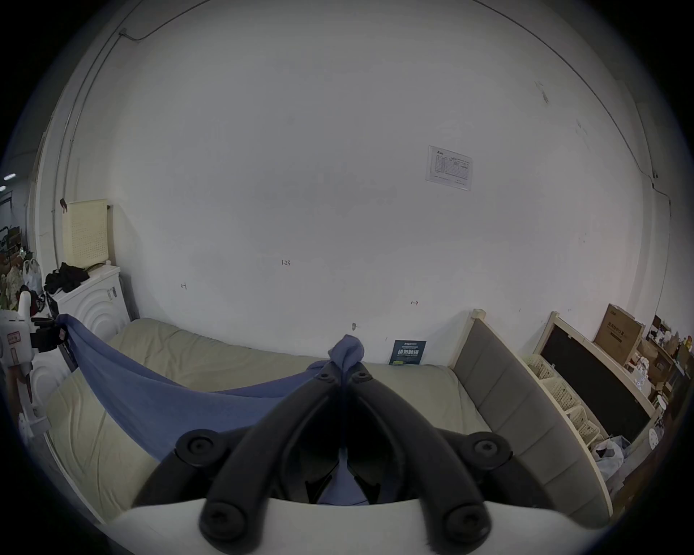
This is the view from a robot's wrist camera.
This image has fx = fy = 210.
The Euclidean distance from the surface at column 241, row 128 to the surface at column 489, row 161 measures 1168 millimeters.
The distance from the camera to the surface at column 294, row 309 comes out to 954 millimeters.
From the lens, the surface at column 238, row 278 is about 910 millimeters away.
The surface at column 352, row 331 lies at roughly 988 millimeters from the camera.
